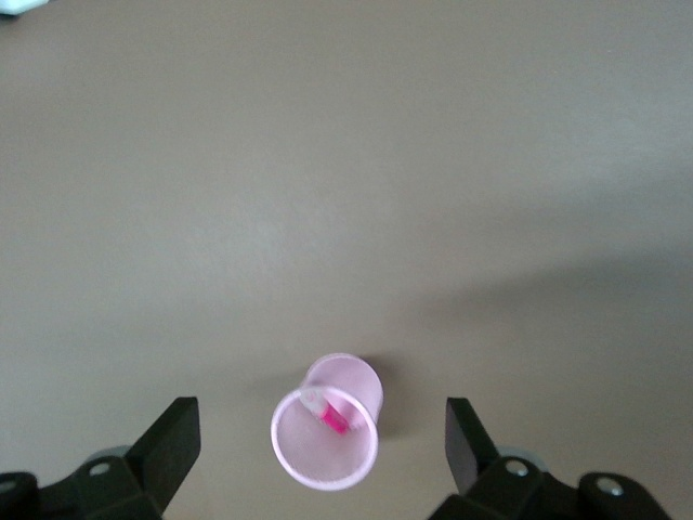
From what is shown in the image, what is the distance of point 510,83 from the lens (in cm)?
38.7

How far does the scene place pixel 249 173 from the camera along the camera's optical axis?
43.7 centimetres

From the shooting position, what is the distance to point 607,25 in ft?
1.213

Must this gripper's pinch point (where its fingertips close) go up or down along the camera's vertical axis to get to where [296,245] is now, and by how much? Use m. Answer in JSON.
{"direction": "up", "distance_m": 0.082}

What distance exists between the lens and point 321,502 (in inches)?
18.35

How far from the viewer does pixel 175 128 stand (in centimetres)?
44.5

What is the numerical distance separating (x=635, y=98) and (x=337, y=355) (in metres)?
0.371

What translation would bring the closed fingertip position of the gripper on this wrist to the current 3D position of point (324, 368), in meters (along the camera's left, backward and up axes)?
(0.015, -0.252, -0.041)

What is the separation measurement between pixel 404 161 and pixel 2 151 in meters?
0.462

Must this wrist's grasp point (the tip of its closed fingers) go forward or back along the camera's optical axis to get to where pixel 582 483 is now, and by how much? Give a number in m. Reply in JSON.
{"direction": "back", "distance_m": 0.067}

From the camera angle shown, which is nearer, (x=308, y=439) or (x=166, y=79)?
(x=308, y=439)

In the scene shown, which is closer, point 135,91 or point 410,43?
point 410,43

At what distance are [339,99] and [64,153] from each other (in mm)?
319

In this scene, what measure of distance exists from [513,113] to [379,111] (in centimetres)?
12.6

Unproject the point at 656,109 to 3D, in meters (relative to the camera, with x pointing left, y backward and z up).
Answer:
(-0.273, -0.371, 0.138)

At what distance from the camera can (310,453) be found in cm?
39.7

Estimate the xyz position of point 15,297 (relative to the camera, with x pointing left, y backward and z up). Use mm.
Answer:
(402, -500, -39)

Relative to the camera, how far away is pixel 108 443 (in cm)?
50.2

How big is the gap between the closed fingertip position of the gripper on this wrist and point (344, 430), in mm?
296

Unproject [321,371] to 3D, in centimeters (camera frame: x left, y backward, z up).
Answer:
(2.8, -40.9, -10.4)

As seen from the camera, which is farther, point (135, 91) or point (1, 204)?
point (1, 204)

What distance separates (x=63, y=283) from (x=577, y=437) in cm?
58.6

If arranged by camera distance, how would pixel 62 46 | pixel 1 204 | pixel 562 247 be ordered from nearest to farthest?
pixel 562 247 → pixel 62 46 → pixel 1 204

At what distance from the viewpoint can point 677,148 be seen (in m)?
0.371

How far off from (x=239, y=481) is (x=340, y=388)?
224 millimetres

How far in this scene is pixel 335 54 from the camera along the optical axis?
16.14 inches

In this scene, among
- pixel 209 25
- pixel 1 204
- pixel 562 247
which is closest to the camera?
pixel 562 247
